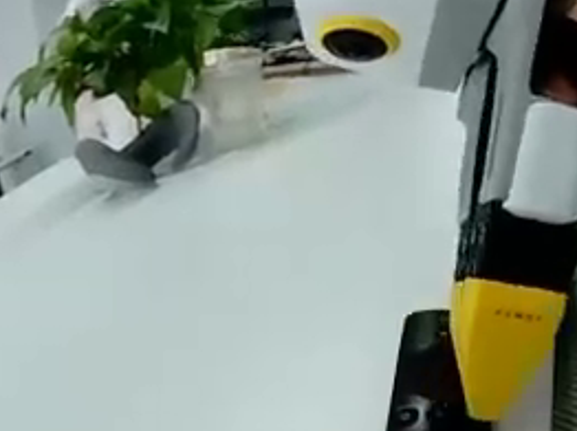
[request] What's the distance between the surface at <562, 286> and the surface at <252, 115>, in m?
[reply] 0.60
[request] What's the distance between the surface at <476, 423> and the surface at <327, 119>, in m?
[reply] 0.63
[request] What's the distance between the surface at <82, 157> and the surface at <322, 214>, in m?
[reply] 0.34
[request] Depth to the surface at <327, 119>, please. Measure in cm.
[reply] 72
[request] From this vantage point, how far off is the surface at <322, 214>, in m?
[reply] 0.36
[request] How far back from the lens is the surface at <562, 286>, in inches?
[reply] 4
